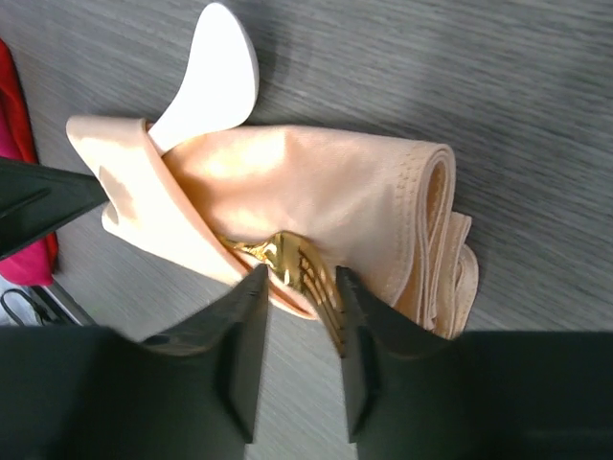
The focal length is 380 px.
**Question:** Compared with the spot at pixel [243, 32], is the spot at pixel [88, 99] closer to the camera?
**Answer:** no

**Question:** Compared with the spot at pixel [248, 313], is the spot at pixel [317, 337] closer to the camera?
**Answer:** no

**Question:** Compared with the spot at pixel [588, 182], is the spot at pixel [534, 312] closer to the camera?
**Answer:** no

